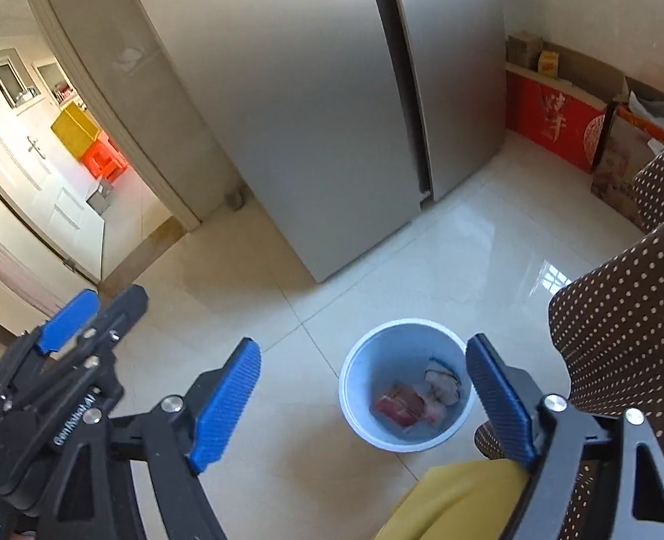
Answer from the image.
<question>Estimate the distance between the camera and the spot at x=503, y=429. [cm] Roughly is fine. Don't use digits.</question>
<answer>Seven centimetres.</answer>
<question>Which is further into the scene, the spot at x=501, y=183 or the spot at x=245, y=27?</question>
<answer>The spot at x=501, y=183.</answer>
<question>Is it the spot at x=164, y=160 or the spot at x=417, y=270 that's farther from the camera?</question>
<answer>The spot at x=164, y=160.</answer>
